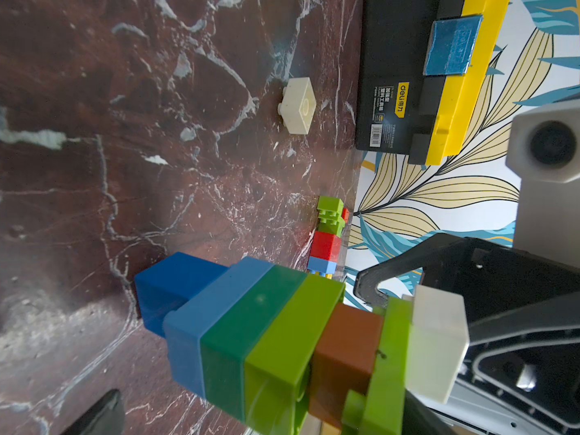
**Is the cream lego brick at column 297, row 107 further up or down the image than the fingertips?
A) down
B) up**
B)

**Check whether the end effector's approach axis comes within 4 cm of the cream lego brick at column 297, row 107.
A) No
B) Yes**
A)

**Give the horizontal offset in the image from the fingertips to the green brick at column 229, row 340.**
0.9 cm left

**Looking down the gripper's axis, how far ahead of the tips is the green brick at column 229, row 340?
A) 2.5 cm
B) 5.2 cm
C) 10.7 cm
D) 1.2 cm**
D)

